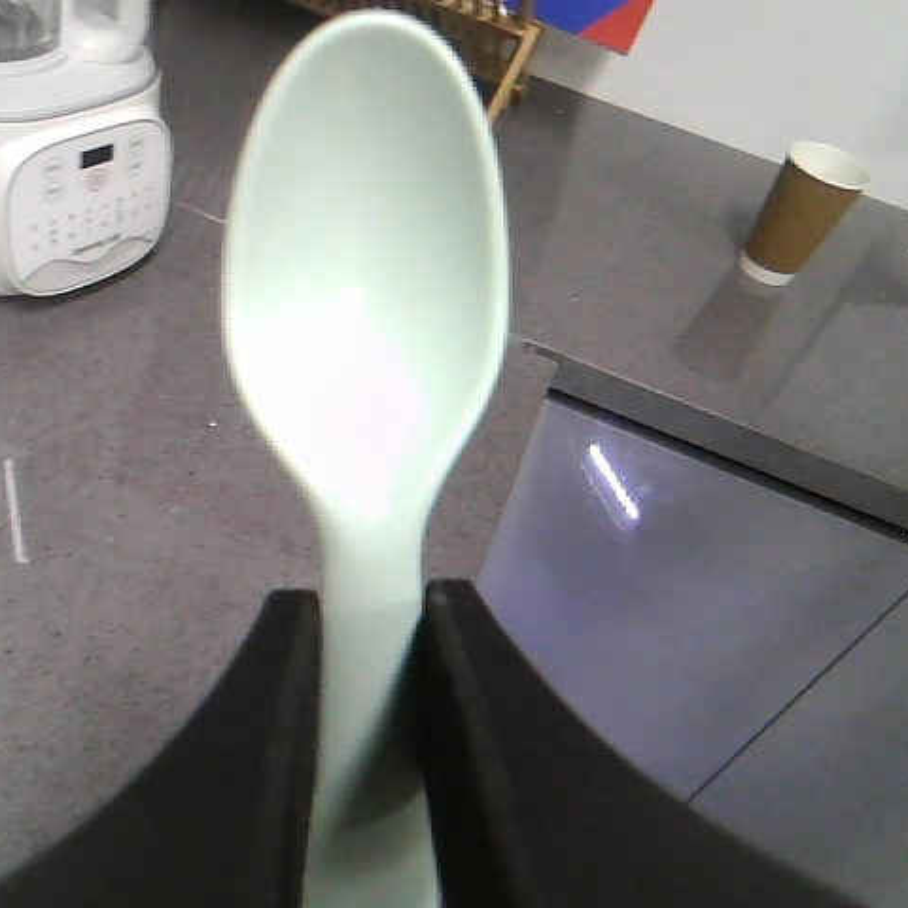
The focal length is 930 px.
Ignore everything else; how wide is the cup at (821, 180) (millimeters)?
Roughly 69 millimeters.

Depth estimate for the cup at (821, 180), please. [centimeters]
91.7 centimeters or so.

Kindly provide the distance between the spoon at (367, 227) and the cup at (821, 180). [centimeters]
It comes to 90.9 centimeters.

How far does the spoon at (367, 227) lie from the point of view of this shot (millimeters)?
146 millimeters from the camera.

